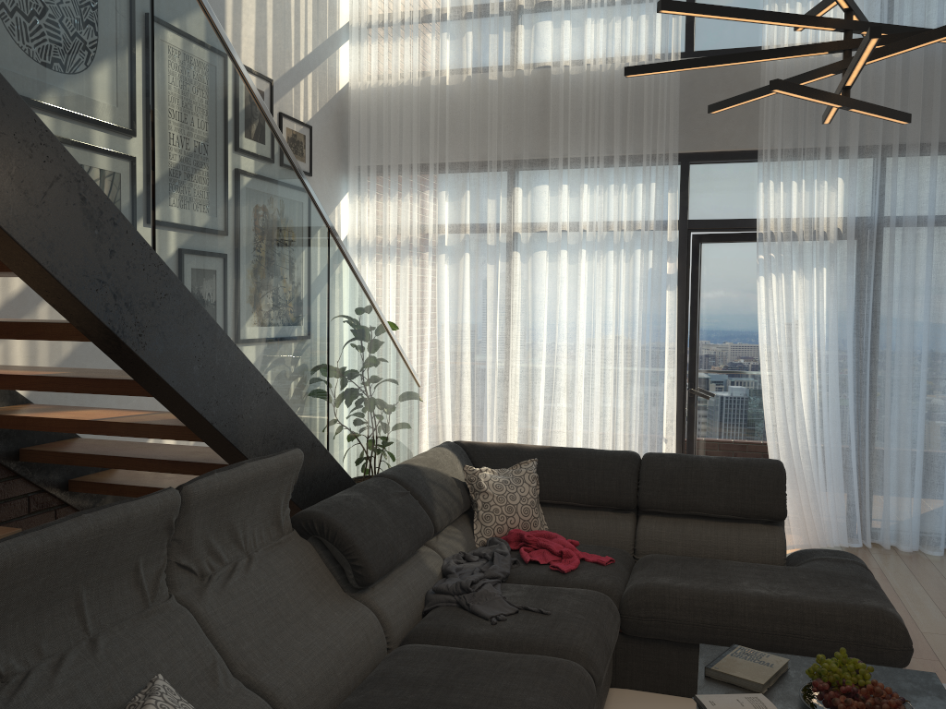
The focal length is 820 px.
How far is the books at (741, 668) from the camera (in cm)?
250.4
